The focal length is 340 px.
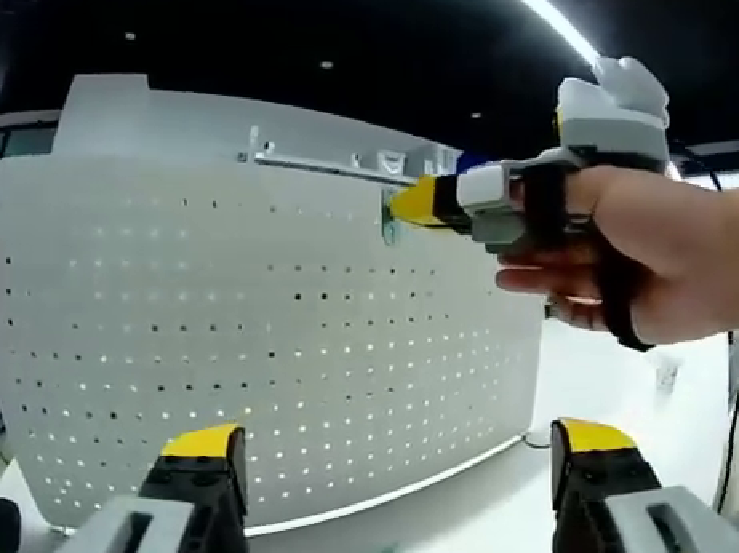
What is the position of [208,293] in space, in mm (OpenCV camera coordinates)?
(-134, 14, 259)

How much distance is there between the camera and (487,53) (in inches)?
84.54

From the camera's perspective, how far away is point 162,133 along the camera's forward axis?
2190 millimetres

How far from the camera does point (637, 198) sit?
0.11 metres

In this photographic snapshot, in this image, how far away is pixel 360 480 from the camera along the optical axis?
1.093ft

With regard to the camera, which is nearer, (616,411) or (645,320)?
(645,320)

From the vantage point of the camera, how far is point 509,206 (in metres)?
0.16

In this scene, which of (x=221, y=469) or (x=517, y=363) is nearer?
(x=221, y=469)

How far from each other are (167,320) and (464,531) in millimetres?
359

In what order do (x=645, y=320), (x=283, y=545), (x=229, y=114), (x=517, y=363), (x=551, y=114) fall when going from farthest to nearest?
(x=551, y=114), (x=229, y=114), (x=517, y=363), (x=283, y=545), (x=645, y=320)

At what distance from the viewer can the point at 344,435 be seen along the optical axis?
0.32 meters

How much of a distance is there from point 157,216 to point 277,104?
2945 mm

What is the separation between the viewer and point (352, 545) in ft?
0.87

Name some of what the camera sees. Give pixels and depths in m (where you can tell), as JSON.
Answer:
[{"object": "green hook", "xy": [389, 219], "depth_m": 0.243}, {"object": "metal rail", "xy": [327, 168]}, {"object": "pegboard", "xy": [199, 344], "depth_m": 0.255}, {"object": "white table", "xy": [503, 534], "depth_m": 0.263}]

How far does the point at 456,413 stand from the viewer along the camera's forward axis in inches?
15.91

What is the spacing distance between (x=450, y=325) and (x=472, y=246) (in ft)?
0.34

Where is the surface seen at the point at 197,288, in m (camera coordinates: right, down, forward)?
(-0.142, 0.010, 0.254)

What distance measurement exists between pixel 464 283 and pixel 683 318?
0.30 m
